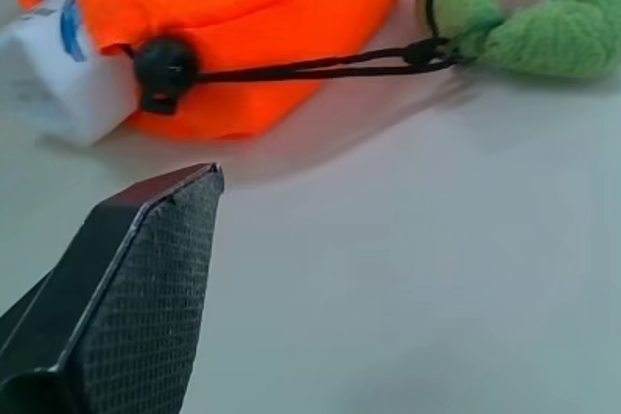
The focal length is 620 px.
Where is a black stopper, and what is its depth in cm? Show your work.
Pixel: (167, 64)
Opposite edges: (165, 36), (165, 114)
Size in pixels = 114 - 36 = 78 px
True size: about 2.2 cm
Depth = focal length * true size / size in pixels = 620 * 2.2 / 78 = 17.5 cm
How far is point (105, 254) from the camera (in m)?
0.067
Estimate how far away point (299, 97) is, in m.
0.195
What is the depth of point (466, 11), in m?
0.194
